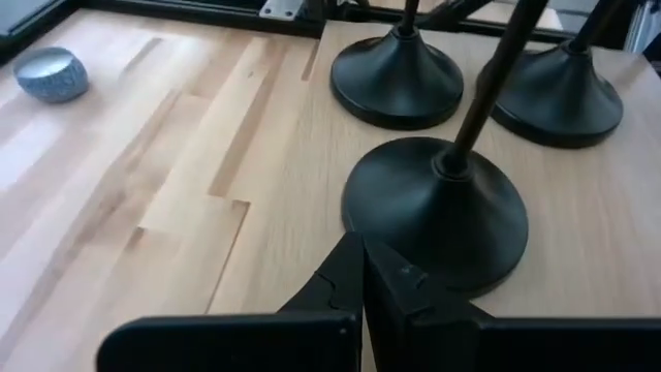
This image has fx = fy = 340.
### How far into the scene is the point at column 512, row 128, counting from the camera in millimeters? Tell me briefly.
That's 157 millimeters.

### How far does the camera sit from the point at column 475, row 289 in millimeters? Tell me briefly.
I'd estimate 110 millimeters.

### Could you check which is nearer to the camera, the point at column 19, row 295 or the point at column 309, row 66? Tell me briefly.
The point at column 19, row 295 sits closer.

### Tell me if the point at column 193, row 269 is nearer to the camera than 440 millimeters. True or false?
True

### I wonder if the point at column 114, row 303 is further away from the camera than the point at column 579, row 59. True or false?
True

